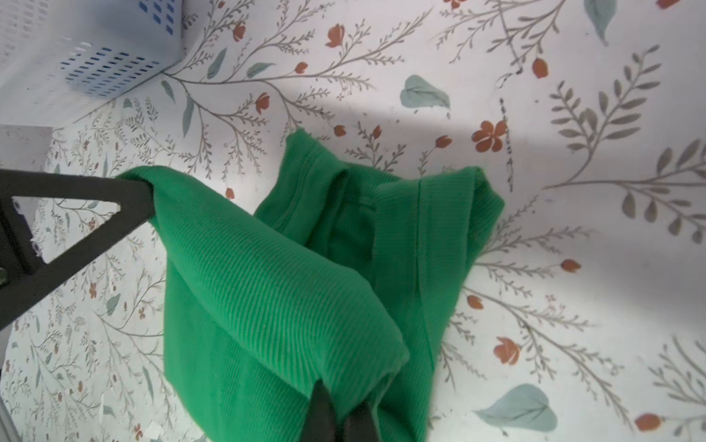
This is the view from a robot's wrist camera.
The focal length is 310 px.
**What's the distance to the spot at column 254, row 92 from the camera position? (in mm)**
250 mm

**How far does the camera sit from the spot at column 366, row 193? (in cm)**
18.8 cm

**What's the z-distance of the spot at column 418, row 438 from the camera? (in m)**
0.156 m

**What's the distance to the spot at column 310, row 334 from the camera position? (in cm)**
9.0 cm

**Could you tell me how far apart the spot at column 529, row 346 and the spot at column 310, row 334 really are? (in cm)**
11.4 cm

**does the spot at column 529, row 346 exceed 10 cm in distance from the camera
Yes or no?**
yes

